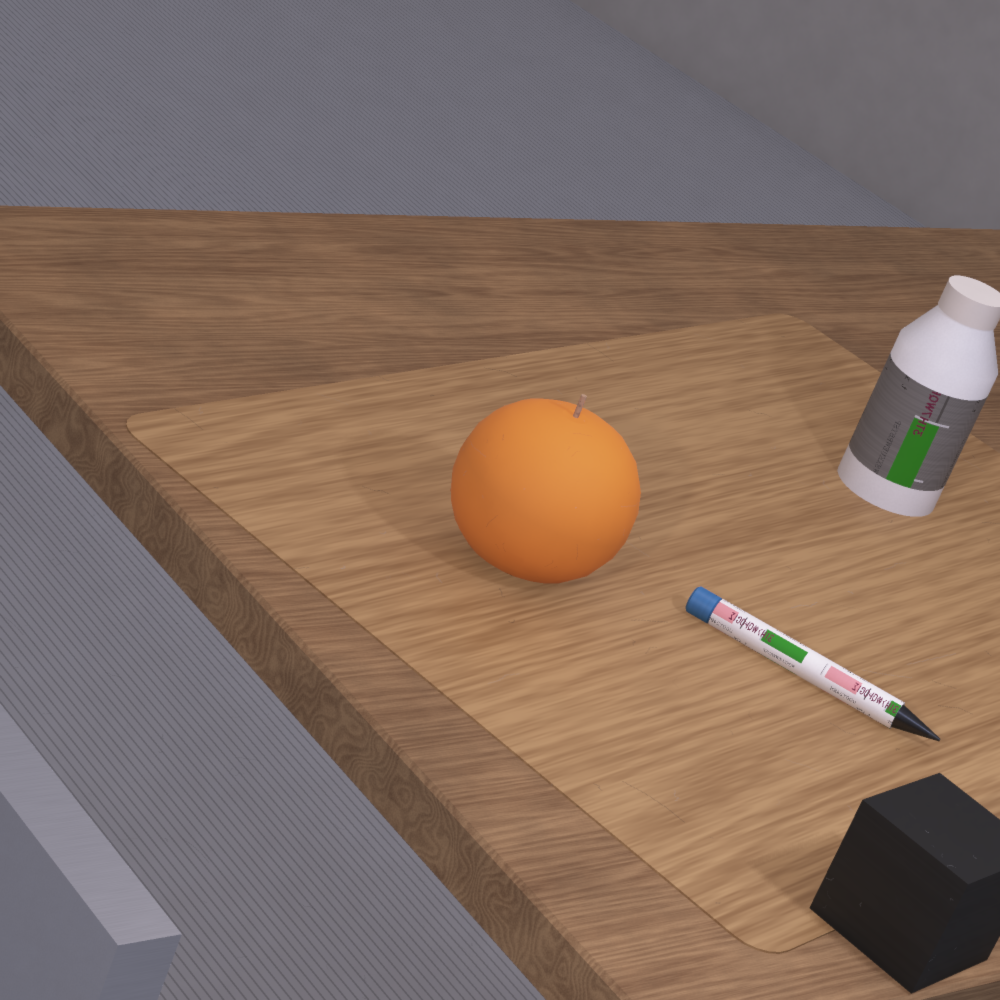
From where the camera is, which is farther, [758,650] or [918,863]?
[758,650]

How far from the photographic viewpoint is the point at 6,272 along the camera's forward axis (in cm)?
131.6

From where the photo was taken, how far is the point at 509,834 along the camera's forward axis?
1060 millimetres

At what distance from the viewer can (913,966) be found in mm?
1057

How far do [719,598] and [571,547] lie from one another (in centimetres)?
8.8

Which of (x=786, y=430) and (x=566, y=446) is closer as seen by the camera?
(x=566, y=446)

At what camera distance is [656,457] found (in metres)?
1.38

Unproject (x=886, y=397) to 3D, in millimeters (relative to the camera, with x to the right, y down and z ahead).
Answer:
(187, -49, 1408)

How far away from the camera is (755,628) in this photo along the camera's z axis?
1.24 metres

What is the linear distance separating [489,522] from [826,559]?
0.22 meters

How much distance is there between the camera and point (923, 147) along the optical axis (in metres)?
4.00

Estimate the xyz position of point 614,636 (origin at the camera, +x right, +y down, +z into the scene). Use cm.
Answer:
(4.8, 5.7, 121.5)

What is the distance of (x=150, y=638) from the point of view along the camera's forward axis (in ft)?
7.92

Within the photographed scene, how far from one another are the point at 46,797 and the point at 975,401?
0.71 m

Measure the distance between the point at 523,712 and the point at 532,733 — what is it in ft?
0.04

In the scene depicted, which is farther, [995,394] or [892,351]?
[995,394]

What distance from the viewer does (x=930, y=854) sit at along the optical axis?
1.05 m
